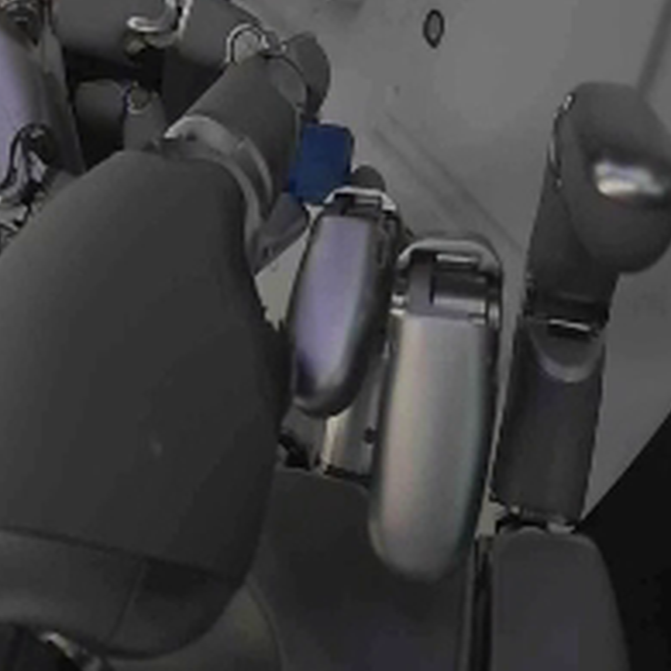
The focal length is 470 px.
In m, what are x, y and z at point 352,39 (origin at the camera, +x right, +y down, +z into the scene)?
(0.013, -0.129, 0.239)

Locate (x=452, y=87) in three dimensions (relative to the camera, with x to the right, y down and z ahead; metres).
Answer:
(0.050, -0.077, 0.177)

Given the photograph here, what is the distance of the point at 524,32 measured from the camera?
0.472ft

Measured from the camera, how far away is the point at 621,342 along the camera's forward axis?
0.462 ft

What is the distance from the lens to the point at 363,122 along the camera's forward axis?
243 mm

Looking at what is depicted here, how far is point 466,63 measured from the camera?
169 mm

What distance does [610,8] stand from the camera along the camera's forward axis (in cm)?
11.7

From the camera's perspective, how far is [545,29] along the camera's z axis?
13.7cm

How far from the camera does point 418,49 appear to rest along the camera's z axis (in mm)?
190

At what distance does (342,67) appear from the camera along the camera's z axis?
25.2 cm

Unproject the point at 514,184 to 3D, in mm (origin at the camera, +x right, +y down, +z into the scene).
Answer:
(65, -40, 160)

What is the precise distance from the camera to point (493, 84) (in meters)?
0.159
